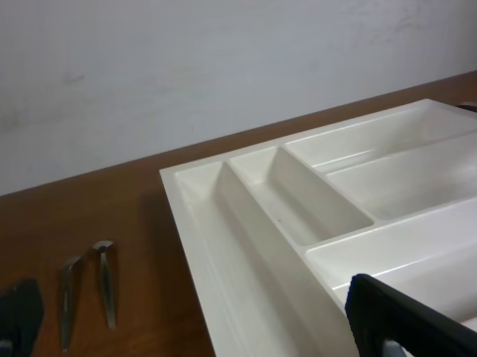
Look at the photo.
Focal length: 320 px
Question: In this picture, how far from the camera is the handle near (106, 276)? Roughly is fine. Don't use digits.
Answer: fourteen inches

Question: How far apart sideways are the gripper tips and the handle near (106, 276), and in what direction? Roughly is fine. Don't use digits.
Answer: left: four inches

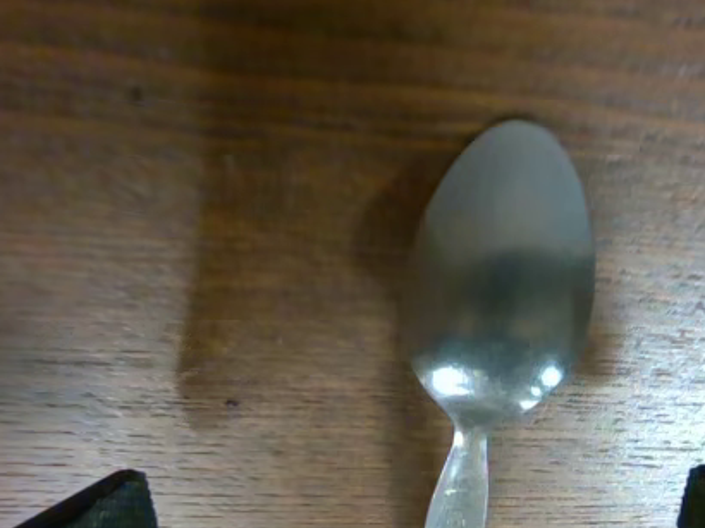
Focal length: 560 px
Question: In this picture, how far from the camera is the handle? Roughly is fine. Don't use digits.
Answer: four inches

